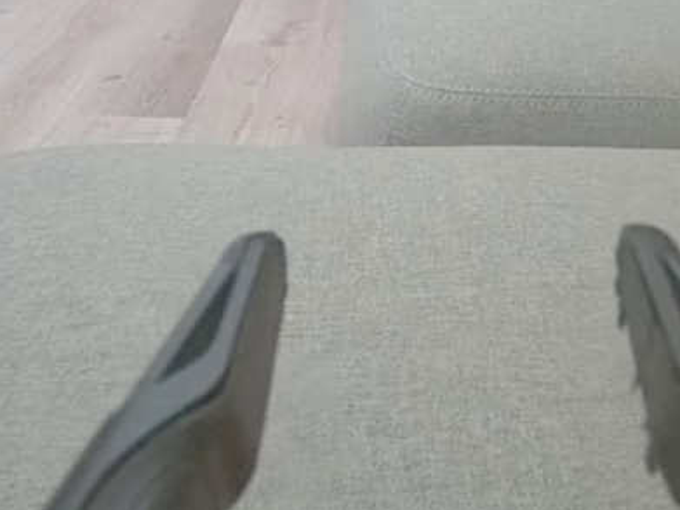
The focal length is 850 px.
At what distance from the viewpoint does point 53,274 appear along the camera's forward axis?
14.34 inches

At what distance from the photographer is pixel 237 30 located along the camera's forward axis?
1.641 meters

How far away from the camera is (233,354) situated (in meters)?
0.084

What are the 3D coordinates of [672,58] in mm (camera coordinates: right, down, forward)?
(253, -150, 614)

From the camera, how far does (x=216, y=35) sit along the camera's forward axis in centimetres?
160.6

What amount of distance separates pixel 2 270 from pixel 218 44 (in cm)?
127.2

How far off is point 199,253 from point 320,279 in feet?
0.187

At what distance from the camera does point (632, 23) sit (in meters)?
0.649

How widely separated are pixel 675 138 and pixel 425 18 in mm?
227

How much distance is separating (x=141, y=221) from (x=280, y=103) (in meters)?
0.985

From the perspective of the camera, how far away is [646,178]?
1.372ft

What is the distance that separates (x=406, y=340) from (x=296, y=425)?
5.4 cm

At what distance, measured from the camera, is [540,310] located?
0.319m

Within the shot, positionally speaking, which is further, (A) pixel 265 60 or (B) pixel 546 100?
(A) pixel 265 60

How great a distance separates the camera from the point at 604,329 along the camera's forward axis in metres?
0.308

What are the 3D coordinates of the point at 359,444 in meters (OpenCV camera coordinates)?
(0.007, 0.059, 0.272)

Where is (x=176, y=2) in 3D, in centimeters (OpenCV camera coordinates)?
(-33.3, -52.0, 175.8)

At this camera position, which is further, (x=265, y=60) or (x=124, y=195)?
(x=265, y=60)

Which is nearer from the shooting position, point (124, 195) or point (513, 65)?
point (124, 195)

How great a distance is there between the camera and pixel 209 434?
79 millimetres

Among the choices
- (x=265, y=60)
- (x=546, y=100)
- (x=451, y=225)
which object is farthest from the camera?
(x=265, y=60)

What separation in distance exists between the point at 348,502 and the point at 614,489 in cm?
7.9

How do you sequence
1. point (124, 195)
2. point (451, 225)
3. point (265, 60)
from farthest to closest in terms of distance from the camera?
point (265, 60)
point (124, 195)
point (451, 225)
